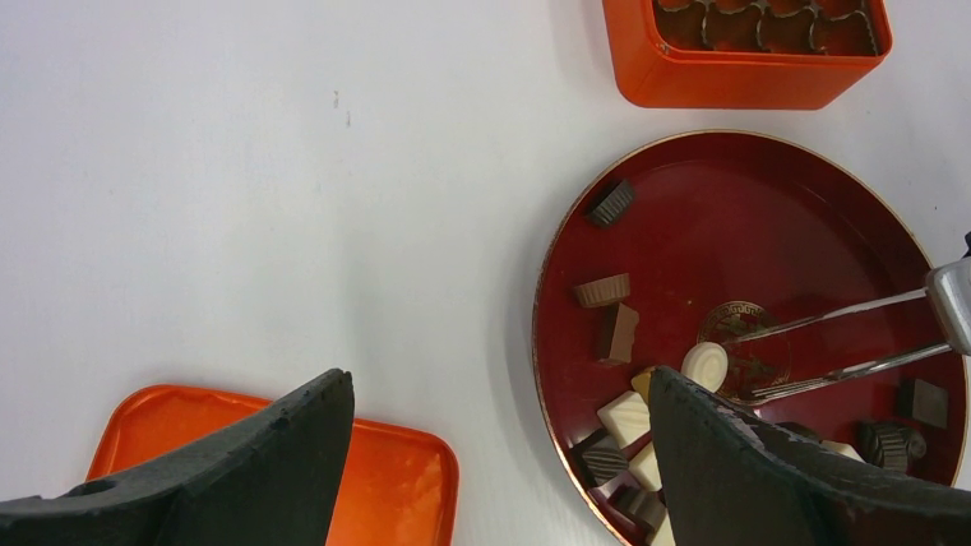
Figure out the distance from the fingertips to the round tan emblem @ x=743, y=348. Answer in a sentence. That's about 27.0 centimeters.
how far ahead of the gripper tips is the red plate @ x=773, y=197 along its axis
Tell me briefly. Roughly 23.5 centimeters.
To grab the red plate @ x=773, y=197, do I steer left or right? Answer in a sentence. The answer is right.
